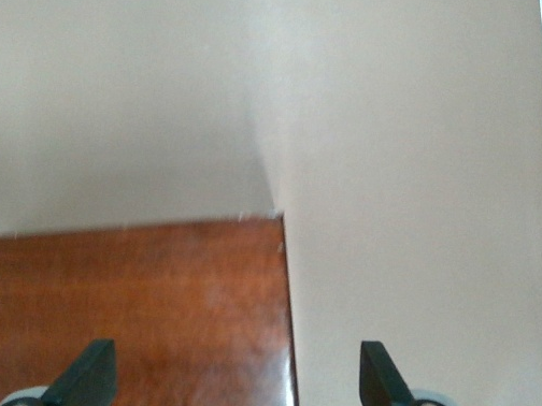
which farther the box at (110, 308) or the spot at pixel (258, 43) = The spot at pixel (258, 43).
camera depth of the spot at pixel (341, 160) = 20.2 inches.
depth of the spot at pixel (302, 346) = 19.8 inches.
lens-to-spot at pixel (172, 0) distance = 20.4 inches.
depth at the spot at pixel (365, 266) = 20.0 inches.
